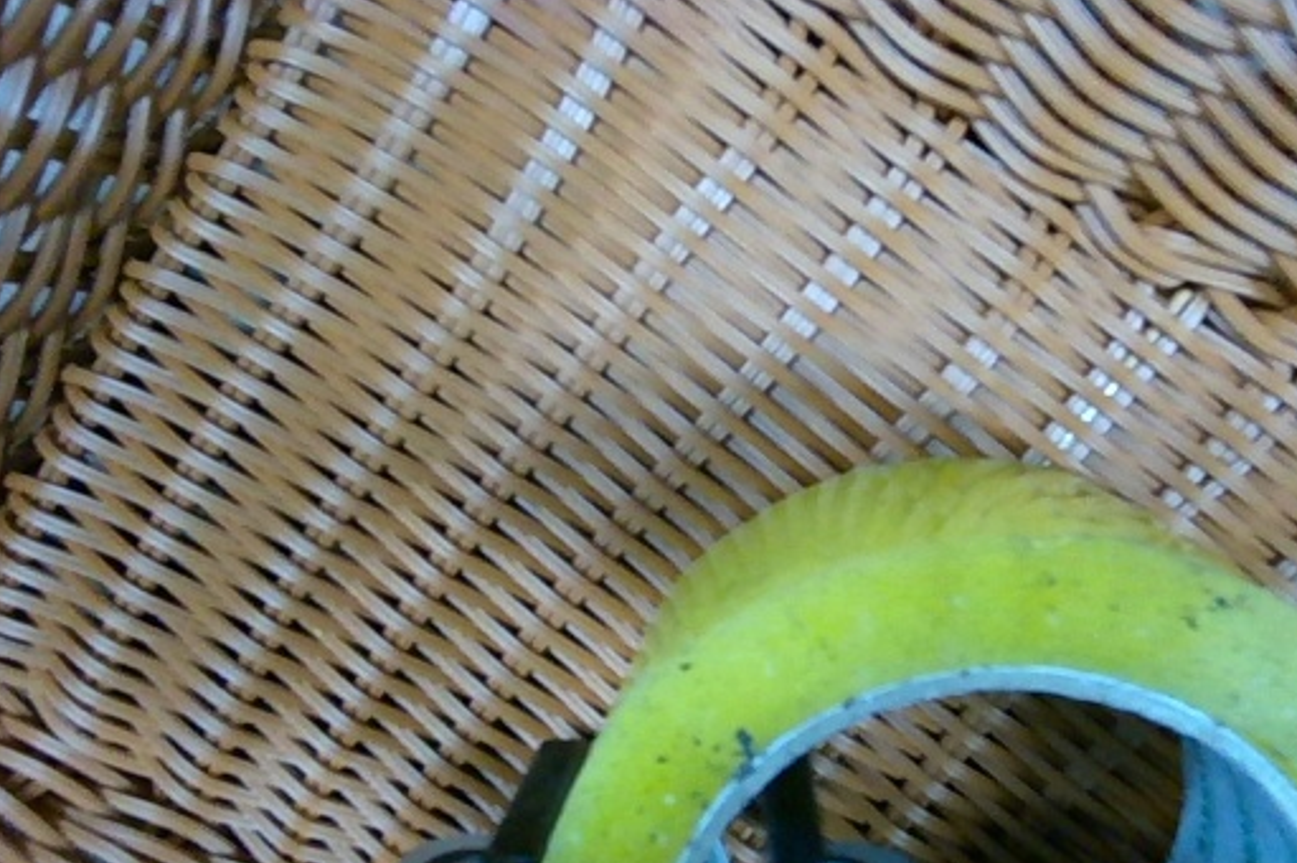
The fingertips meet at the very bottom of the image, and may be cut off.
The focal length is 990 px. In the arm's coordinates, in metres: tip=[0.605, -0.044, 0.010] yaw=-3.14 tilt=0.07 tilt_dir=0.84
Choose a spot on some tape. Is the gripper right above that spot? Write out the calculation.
Tape: pixel (930, 579)
Spot straight below the gripper: (672, 837)
Gap right in the image ≈ 0.034 m
Gap up in the image ≈ 0.057 m
Image right, in the arm's axes = (cos(yaw), sin(yaw)) = (cos(-3.14), sin(-3.14)) = (-1.000, -0.002)
Image up, in the arm's axes = (-sin(yaw), cos(yaw)) = (0.002, -1.000)
Move = gap right × image right + gap up × image up = 0.034 × (-1.000, -0.002) + 0.057 × (0.002, -1.000) = (-0.034, -0.057) m
Target = tip + move = (0.605, -0.044) + (-0.034, -0.057) = (0.571, -0.101) m
Length of the move = √((-0.034)² + (-0.057)²) = 0.066 m
Lined up (within 0.02 m)? 0.066 ≥ 0.02, so no
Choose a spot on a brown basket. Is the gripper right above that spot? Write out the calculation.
Brown basket: pixel (549, 227)
Spot straight below the gripper: (672, 837)
Gap right in the image ≈ -0.017 m
Gap up in the image ≈ 0.100 m
Image right, in the arm's axes = (cos(yaw), sin(yaw)) = (cos(-3.14), sin(-3.14)) = (-1.000, -0.002)
Image up, in the arm's axes = (-sin(yaw), cos(yaw)) = (0.002, -1.000)
Move = gap right × image right + gap up × image up = -0.017 × (-1.000, -0.002) + 0.100 × (0.002, -1.000) = (0.017, -0.100) m
Target = tip + move = (0.605, -0.044) + (0.017, -0.100) = (0.622, -0.144) m
Length of the move = √(0.017² + (-0.100)²) = 0.101 m
Lined up (within 0.02 m)? 0.101 ≥ 0.02, so no
